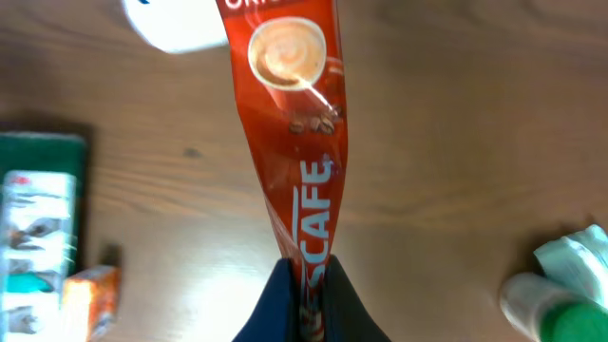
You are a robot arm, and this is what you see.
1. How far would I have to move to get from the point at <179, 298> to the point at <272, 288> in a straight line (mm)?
366
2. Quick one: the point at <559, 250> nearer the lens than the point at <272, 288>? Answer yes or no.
No
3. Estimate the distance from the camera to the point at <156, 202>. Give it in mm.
385
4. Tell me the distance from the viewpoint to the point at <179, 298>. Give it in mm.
382
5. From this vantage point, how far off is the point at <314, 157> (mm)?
71
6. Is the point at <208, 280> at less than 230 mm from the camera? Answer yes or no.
No
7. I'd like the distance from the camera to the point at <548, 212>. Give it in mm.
374
